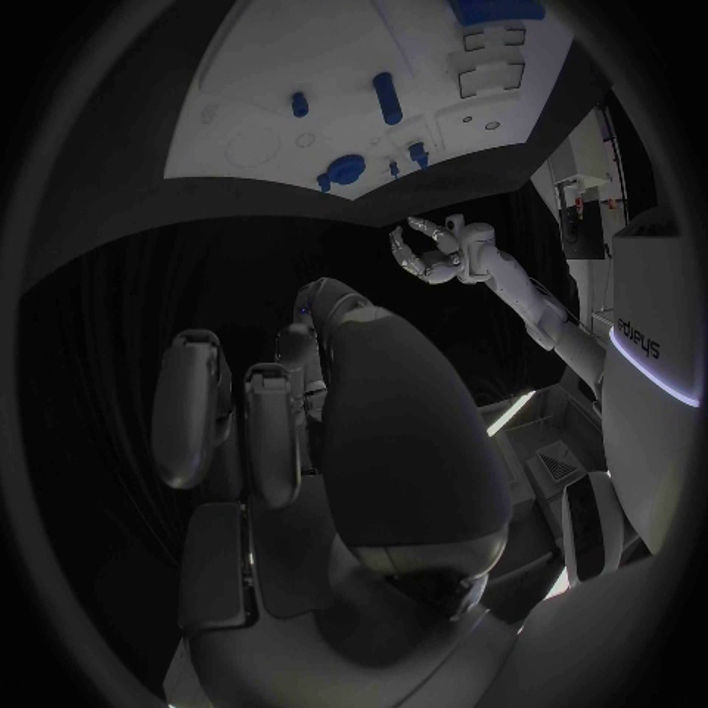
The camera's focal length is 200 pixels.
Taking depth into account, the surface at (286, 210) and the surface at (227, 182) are 18 centimeters apart.
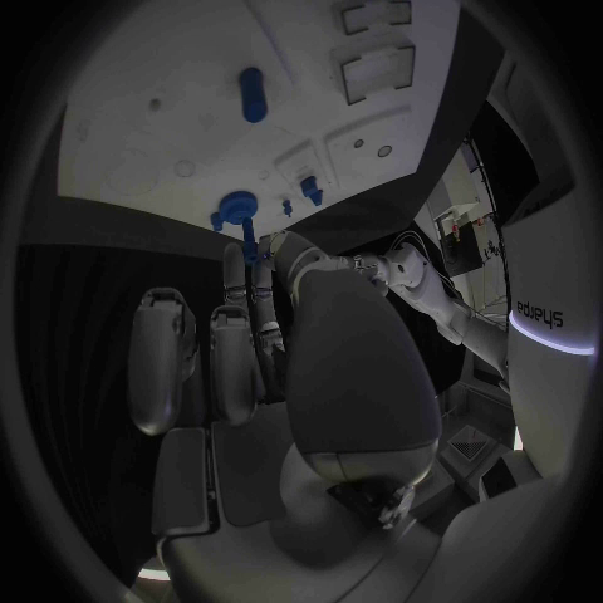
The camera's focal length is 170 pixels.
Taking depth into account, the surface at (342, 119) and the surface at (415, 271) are 32 centimeters apart.
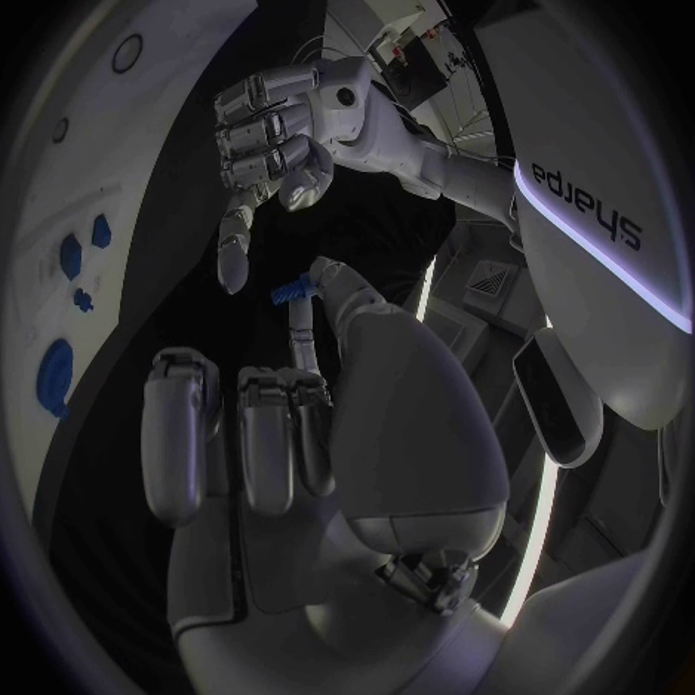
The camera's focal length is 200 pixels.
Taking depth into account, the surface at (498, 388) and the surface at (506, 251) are 186 centimeters apart.
